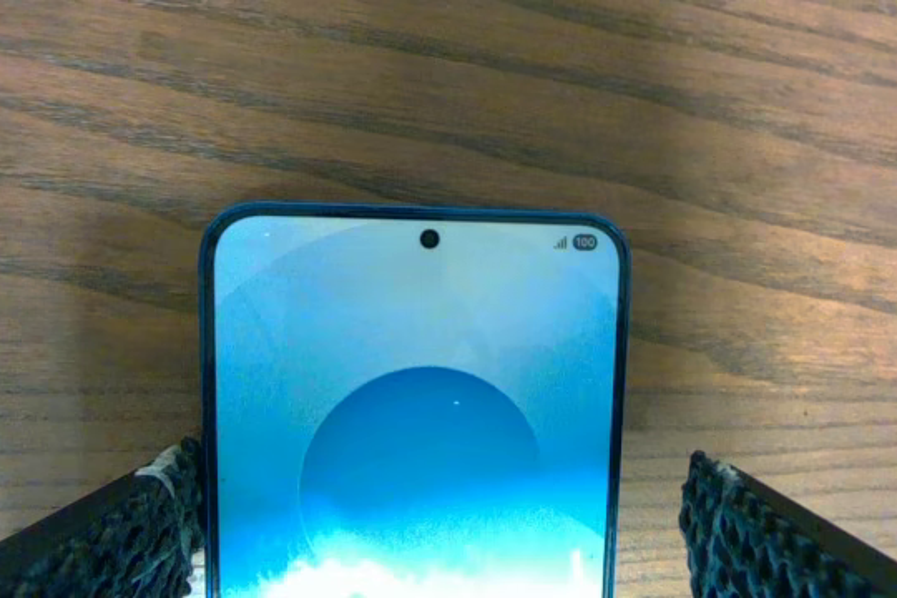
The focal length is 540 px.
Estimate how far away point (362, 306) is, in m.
0.091
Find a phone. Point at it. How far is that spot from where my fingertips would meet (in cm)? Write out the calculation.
Where the fingertips would meet: pixel (445, 490), depth ≈ 9.5 cm
Phone: pixel (416, 326), depth ≈ 9.2 cm
Forward = object depth − fingertip depth = 9.2 − 9.5 = -0.3 cm
Right of the fingertips ≈ -0.5 cm
Down from the fingertips ≈ -2.9 cm
Total distance = √(forward² + right² + down²) = √((-0.3)² + (-0.5)² + (-2.9)²) = 3.0 cm
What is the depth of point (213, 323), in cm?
8.8
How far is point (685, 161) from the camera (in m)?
0.112
